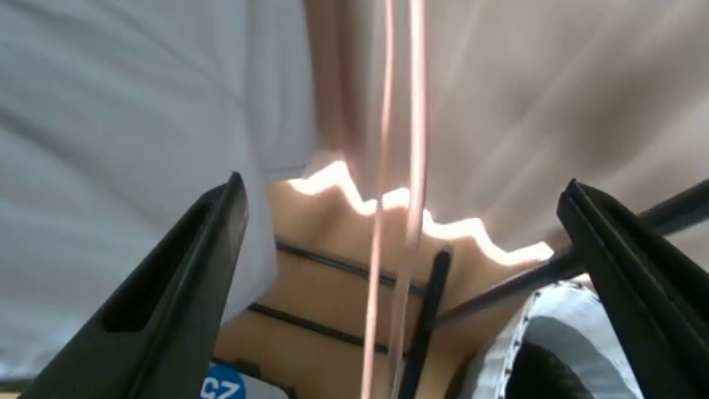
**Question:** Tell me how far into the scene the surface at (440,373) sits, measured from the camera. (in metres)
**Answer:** approx. 0.991 m

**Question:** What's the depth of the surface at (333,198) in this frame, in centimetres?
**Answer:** approx. 113.8 cm

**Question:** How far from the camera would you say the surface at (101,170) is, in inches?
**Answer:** approx. 11.1 in

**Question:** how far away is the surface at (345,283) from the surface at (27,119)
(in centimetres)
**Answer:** approx. 88.6 cm

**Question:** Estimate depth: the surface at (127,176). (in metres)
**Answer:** approx. 0.303 m

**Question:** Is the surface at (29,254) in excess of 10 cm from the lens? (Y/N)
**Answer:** Y

